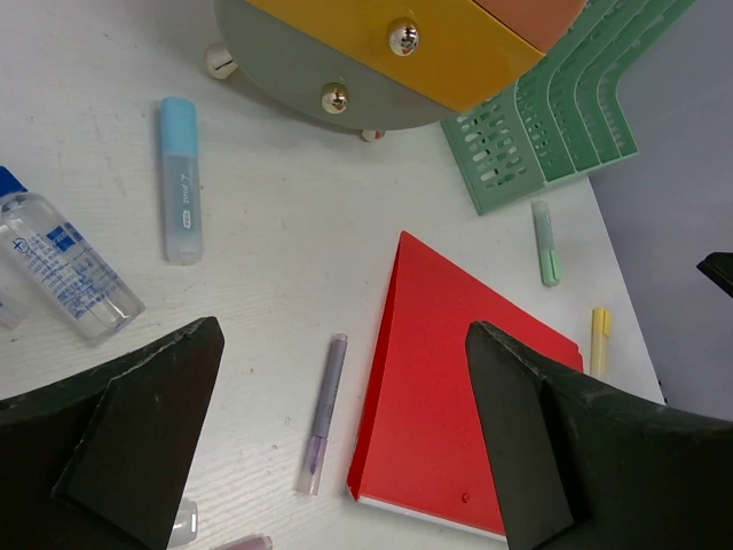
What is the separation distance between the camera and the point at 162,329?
0.288 metres

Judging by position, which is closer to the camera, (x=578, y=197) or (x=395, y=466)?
(x=395, y=466)

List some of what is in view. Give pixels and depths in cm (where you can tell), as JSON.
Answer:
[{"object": "purple pen", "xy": [323, 413], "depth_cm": 33.6}, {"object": "folder", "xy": [458, 378], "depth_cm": 42.8}, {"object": "clear bottle", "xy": [63, 269]}]

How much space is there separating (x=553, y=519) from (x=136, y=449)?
8.6 centimetres

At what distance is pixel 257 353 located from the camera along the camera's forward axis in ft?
1.059

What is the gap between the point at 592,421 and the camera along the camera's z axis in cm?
7.0

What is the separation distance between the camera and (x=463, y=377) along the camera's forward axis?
0.432 m

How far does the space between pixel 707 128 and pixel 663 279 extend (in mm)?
241

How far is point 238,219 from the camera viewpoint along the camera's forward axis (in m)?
0.342

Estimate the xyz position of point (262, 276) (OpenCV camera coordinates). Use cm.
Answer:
(-7.2, -0.2, 34.1)

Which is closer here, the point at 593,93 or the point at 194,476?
the point at 194,476

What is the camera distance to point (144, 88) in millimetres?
322

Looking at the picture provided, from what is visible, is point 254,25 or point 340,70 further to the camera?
point 340,70

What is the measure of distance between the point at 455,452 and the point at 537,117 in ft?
1.275

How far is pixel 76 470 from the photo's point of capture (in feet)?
0.250

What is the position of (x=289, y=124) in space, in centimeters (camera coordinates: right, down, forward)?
(-6.0, -13.6, 39.4)

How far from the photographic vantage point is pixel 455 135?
52.3cm

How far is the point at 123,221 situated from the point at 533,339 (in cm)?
44.3
